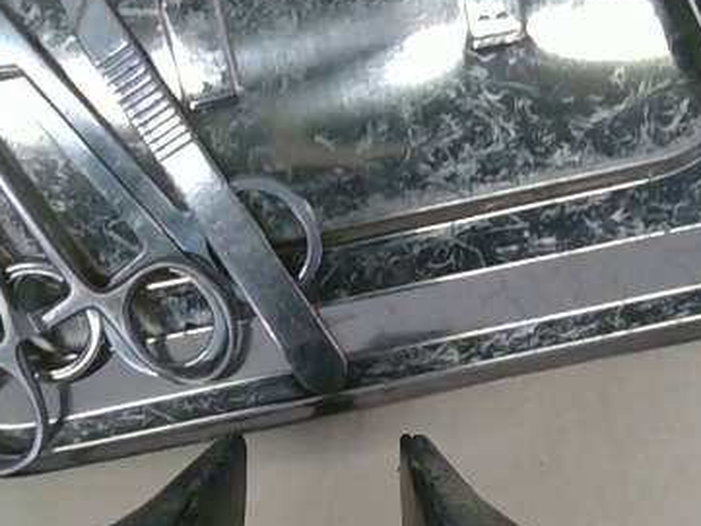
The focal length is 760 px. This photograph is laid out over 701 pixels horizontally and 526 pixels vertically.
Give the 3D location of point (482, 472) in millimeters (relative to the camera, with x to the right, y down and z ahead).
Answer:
(32, 50, 178)

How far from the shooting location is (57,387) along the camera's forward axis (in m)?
0.170

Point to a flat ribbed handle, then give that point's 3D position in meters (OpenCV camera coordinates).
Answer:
(169,140), at (-0.037, -0.025, 0.160)

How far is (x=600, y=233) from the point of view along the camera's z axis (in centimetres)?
16.6

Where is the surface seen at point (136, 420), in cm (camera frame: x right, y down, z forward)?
(-4.9, 3.6, 17.3)

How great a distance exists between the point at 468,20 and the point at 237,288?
74 mm

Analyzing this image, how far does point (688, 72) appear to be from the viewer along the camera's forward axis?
16.0 cm

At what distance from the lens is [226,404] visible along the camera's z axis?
17.2 centimetres

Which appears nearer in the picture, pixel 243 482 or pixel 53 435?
pixel 243 482

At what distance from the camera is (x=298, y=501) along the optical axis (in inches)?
7.04

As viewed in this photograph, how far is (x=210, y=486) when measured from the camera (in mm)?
110

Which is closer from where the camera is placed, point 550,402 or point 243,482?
point 243,482

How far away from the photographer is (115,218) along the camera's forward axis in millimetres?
164

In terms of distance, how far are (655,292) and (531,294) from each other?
0.094 feet

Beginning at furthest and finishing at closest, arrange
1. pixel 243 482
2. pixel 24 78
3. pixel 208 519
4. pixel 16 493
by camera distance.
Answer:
1. pixel 16 493
2. pixel 24 78
3. pixel 243 482
4. pixel 208 519

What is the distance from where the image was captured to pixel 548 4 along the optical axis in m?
0.157

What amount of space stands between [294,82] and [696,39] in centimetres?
8.3

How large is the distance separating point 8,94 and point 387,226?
8.2 centimetres
